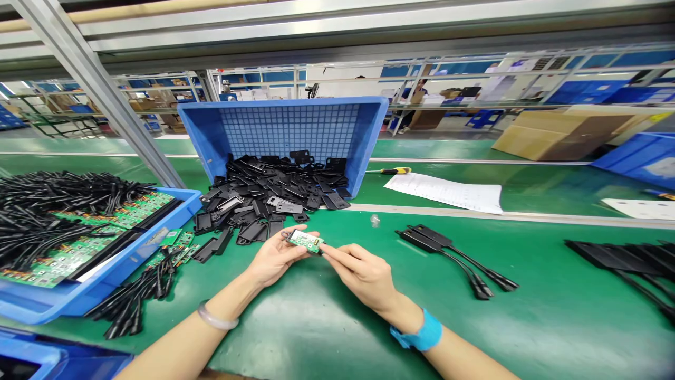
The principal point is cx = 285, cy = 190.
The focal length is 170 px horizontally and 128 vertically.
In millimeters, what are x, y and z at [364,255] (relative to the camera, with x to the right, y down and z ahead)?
(116, 126, 244)

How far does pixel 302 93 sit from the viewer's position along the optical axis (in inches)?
131.92

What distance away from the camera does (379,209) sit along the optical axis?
1.575ft

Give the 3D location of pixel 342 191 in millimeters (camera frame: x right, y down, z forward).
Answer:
(184, 4, 543)

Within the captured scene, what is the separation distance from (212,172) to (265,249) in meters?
0.388

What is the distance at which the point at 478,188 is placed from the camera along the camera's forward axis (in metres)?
0.584

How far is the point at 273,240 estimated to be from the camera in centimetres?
30.8

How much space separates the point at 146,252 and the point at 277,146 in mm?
539

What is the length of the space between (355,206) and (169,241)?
50.0cm

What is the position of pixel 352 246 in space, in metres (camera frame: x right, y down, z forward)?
(0.103, 0.115, 0.256)

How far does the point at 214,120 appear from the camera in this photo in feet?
1.715

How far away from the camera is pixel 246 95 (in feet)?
10.001

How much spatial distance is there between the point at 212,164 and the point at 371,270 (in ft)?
1.758

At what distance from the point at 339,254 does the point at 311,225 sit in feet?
0.637

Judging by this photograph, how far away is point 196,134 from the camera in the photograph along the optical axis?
0.452 metres

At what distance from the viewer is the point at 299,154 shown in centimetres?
61.7

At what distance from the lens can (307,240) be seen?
29.6cm
